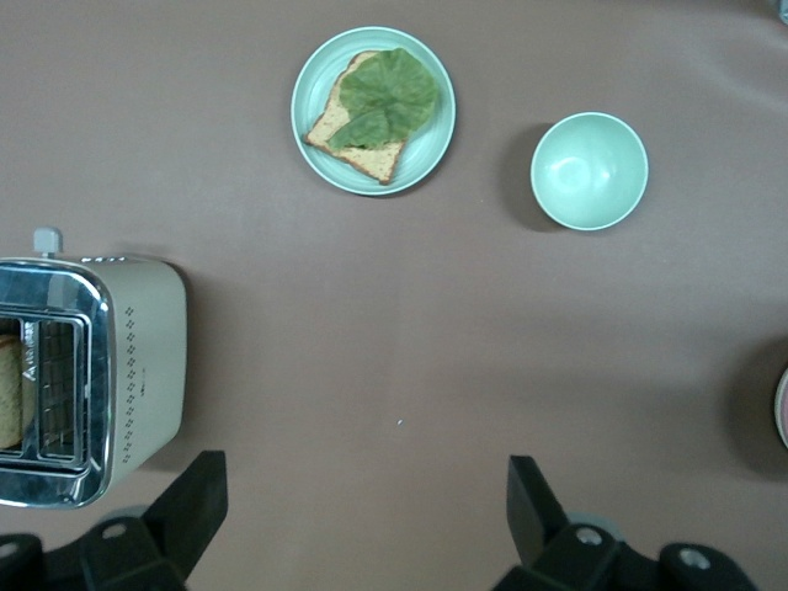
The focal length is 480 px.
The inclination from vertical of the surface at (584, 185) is 82°.
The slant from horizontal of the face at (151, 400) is 87°.
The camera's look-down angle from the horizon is 85°.
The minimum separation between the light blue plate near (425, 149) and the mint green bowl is 10 cm.
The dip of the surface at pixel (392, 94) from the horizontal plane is 4°.
